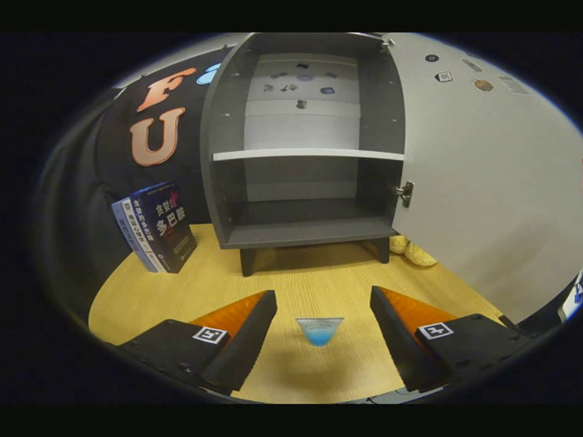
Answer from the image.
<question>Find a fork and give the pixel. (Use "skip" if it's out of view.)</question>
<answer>skip</answer>
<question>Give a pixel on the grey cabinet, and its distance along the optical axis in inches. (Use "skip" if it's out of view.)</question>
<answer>(304, 152), 14 in</answer>
